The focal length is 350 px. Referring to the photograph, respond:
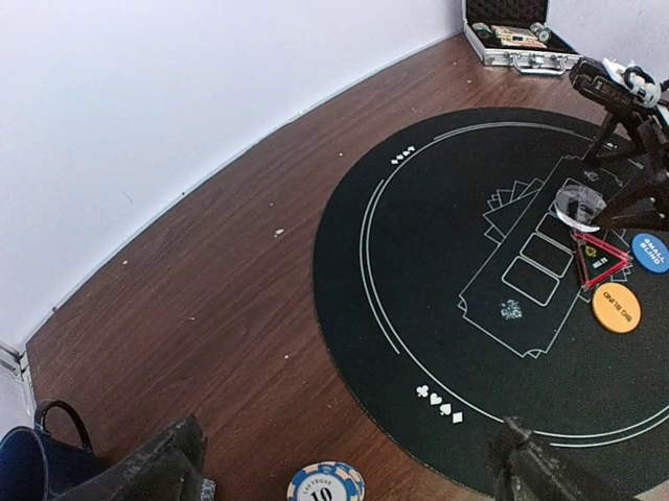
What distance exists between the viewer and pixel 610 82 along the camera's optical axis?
182 millimetres

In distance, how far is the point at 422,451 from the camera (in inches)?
8.37

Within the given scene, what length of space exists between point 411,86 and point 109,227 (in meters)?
0.51

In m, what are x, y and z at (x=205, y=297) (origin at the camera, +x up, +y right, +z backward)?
(-0.037, -0.138, -0.331)

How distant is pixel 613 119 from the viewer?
249mm

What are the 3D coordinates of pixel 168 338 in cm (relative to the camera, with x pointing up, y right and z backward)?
(-7.6, -17.1, -30.9)

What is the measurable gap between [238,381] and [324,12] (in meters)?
0.54

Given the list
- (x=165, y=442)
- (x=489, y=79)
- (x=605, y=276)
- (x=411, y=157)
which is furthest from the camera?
(x=489, y=79)

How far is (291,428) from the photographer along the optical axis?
0.24m

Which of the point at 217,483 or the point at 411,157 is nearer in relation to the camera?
the point at 217,483

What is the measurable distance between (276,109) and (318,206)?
233mm

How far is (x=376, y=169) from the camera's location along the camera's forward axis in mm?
398

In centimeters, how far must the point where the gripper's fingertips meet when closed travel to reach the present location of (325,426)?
16.0

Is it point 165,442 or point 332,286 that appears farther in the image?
point 332,286

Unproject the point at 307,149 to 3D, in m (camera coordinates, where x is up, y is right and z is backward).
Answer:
(0.149, -0.049, -0.455)

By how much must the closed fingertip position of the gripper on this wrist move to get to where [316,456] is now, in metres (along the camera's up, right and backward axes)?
(-0.087, -0.021, -0.132)

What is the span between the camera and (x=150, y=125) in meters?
0.39

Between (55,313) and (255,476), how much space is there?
363 millimetres

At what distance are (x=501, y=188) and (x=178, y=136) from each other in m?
0.41

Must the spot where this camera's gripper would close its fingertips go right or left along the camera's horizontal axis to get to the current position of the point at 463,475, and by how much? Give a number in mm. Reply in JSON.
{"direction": "right", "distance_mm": 78}

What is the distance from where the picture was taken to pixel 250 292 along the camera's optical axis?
0.33 meters

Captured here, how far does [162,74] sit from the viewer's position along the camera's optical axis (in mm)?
362

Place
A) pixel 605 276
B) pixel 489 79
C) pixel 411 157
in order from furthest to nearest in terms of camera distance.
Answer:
pixel 489 79, pixel 411 157, pixel 605 276

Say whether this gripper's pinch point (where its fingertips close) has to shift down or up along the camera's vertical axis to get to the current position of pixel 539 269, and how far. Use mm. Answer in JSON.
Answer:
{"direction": "up", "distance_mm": 45}

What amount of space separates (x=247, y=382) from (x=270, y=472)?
77 millimetres

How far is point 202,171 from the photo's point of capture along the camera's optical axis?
47.3cm

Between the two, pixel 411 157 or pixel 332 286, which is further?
pixel 411 157
